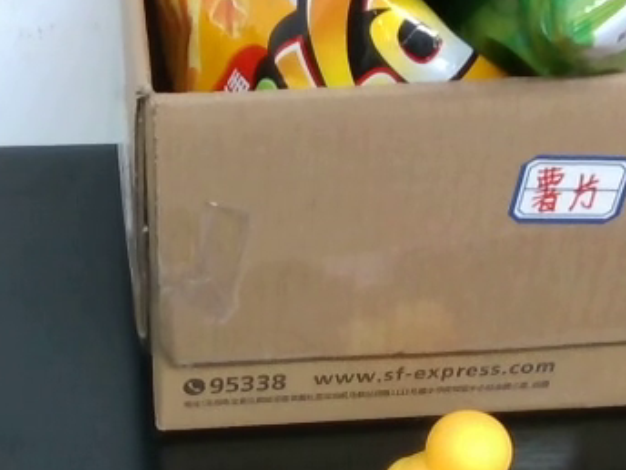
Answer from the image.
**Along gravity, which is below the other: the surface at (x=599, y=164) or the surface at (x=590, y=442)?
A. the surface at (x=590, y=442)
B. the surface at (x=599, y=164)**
A

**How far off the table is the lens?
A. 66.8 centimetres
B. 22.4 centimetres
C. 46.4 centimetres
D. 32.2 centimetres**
D

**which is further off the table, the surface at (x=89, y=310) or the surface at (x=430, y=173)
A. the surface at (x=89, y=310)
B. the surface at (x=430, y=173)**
B

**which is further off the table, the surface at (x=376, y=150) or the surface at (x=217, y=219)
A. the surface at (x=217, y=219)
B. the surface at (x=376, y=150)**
B

